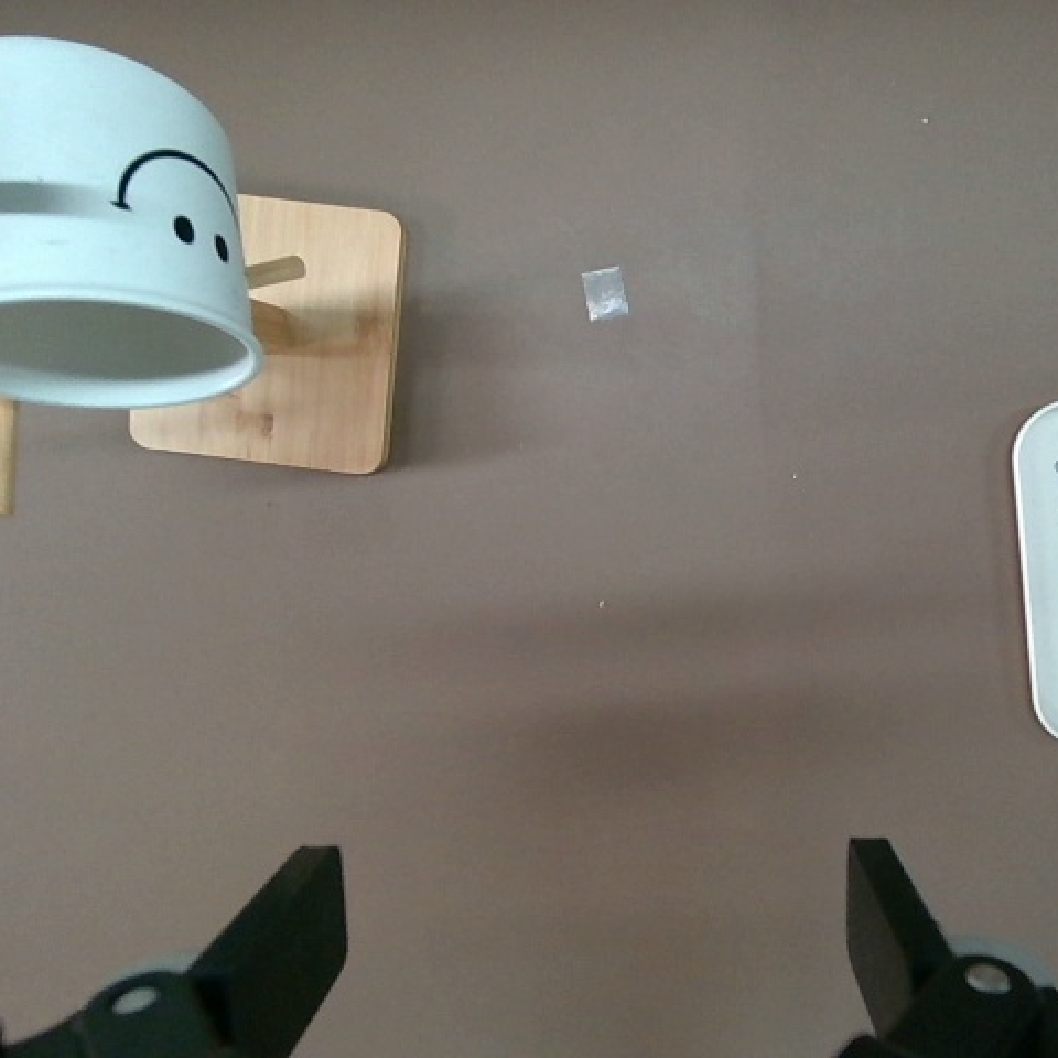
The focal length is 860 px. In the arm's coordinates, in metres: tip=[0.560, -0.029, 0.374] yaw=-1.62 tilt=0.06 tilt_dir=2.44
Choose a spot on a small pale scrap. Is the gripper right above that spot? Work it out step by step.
Small pale scrap: at (607, 294)
Going straight down, the gripper lands at: (662, 553)
Offset right in the picture: about -0.031 m
Offset up in the picture: about 0.162 m
Picture right, in the arm's axes = (cos(yaw), sin(yaw)) = (cos(-1.62), sin(-1.62)) = (-0.049, -0.999)
Picture up, in the arm's axes = (-sin(yaw), cos(yaw)) = (0.999, -0.049)
Move = offset right * picture right + offset up * picture up = -0.031 * (-0.049, -0.999) + 0.162 * (0.999, -0.049) = (0.163, 0.023) m
New position = tip + move = (0.560, -0.029) + (0.163, 0.023) = (0.723, -0.006) m
Length of the move = sqrt(0.163^2 + 0.023^2) = 0.165 m
Lined up (within 0.02 m)? 0.165 >= 0.02, so no
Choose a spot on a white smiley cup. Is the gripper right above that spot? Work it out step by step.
White smiley cup: at (87, 243)
Going straight down, the gripper lands at: (662, 553)
Offset right in the picture: about -0.153 m
Offset up in the picture: about 0.138 m
Picture right, in the arm's axes = (cos(yaw), sin(yaw)) = (cos(-1.62), sin(-1.62)) = (-0.049, -0.999)
Picture up, in the arm's axes = (-sin(yaw), cos(yaw)) = (0.999, -0.049)
Move = offset right * picture right + offset up * picture up = -0.153 * (-0.049, -0.999) + 0.138 * (0.999, -0.049) = (0.145, 0.146) m
New position = tip + move = (0.560, -0.029) + (0.145, 0.146) = (0.705, 0.117) m
Length of the move = sqrt(0.145^2 + 0.146^2) = 0.206 m
Lined up (within 0.02 m)? 0.206 >= 0.02, so no
